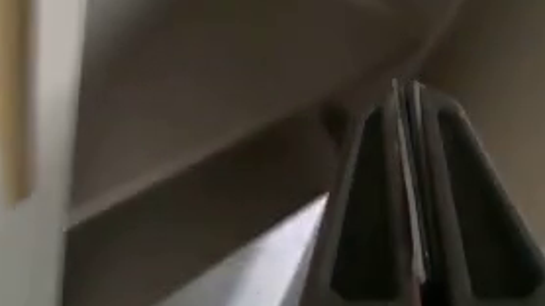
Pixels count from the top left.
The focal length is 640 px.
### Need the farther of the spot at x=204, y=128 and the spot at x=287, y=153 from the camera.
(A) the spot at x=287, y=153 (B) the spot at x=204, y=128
(A) the spot at x=287, y=153

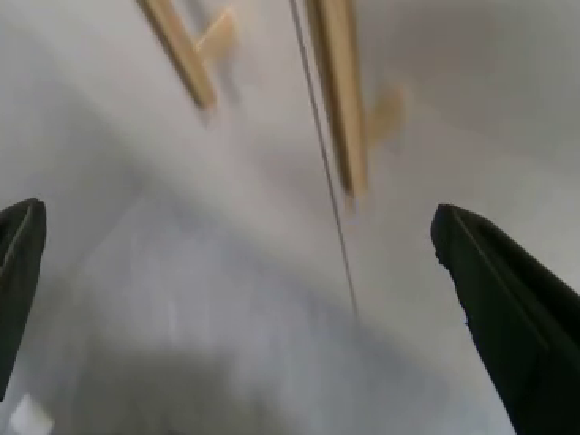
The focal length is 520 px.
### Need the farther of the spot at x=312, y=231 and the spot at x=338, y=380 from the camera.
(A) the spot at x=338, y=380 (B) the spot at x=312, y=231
(A) the spot at x=338, y=380

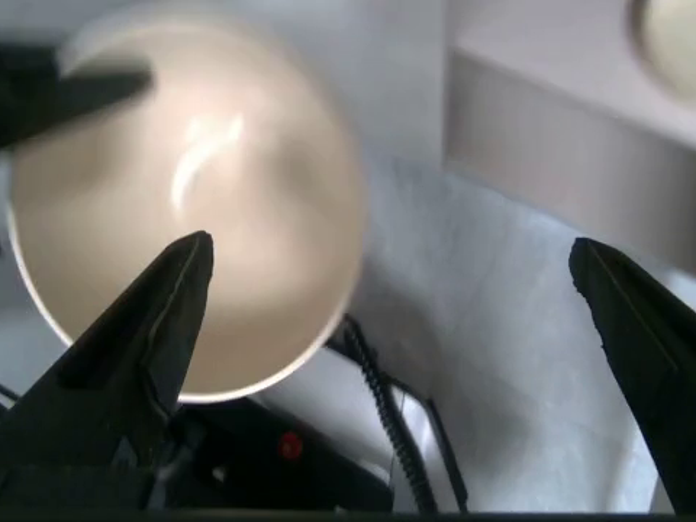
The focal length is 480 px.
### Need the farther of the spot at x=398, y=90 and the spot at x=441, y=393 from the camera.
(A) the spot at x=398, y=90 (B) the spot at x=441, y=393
(B) the spot at x=441, y=393

